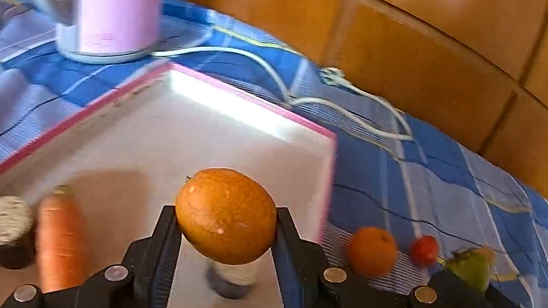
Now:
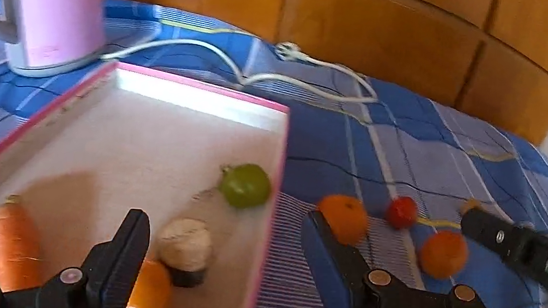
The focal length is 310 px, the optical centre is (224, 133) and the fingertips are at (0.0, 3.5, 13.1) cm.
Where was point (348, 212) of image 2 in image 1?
[383, 245]
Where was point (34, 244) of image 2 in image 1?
[84, 240]
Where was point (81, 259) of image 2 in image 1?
[122, 254]
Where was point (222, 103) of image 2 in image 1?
[272, 120]
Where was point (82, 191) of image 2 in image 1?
[132, 189]
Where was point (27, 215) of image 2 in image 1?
[77, 208]
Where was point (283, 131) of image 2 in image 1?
[328, 157]
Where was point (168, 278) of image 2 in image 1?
[217, 288]
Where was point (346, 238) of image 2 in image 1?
[376, 270]
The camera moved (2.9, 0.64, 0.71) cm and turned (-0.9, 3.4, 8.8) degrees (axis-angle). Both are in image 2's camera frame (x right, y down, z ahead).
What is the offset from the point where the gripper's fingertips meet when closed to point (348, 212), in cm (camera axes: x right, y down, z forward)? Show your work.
In image 1: (383, 245)
Lens distortion: too large to triangulate
Depth by eye ≈ 19.2 cm
Right of the camera ≈ 8.4 cm
Down from the camera ≈ 5.3 cm
From the fingertips = (right, down, depth) - fingertips = (8.4, 5.3, 19.2) - (0.0, 3.5, 13.1) = (8.4, 1.8, 6.1) cm
Would the fingertips close on that exact spot? no
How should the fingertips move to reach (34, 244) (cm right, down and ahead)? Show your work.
In image 1: (84, 240)
Lens distortion: too large to triangulate
Depth by eye ≈ 13.7 cm
Right of the camera ≈ -10.2 cm
Down from the camera ≈ 6.0 cm
From the fingertips = (right, down, depth) - fingertips = (-10.2, 6.0, 13.7) - (0.0, 3.5, 13.1) = (-10.2, 2.5, 0.6) cm
Would the fingertips close on that exact spot? no
